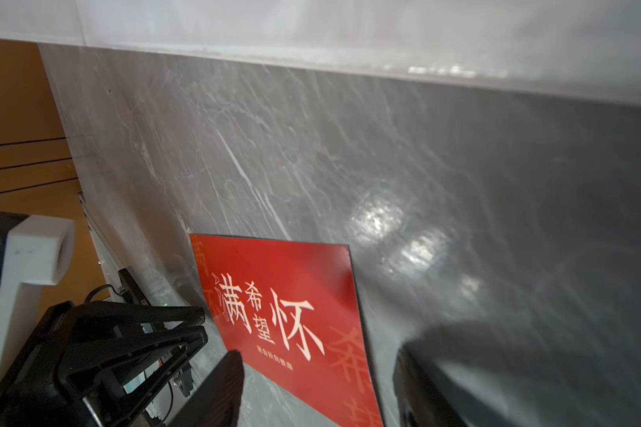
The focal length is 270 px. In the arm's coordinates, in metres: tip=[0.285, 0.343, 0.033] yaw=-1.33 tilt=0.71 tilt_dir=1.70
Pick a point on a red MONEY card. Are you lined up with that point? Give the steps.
Red MONEY card: pixel (278, 288)
Spot straight below the gripper: (351, 329)
Gap right in the picture ~ -0.045 m
Gap up in the picture ~ -0.003 m
Picture right, in the arm's axes = (cos(yaw), sin(yaw)) = (cos(-1.33), sin(-1.33)) = (0.238, -0.971)
Picture up, in the arm's axes = (-sin(yaw), cos(yaw)) = (0.971, 0.238)
Move = gap right * picture right + gap up * picture up = -0.045 * (0.238, -0.971) + (-0.003) * (0.971, 0.238) = (-0.014, 0.043) m
Target = tip + move = (0.285, 0.343) + (-0.014, 0.043) = (0.271, 0.386) m
Distance to move = sqrt((-0.014)**2 + 0.043**2) = 0.045 m
Lined up (within 0.02 m)? 0.045 >= 0.02, so no
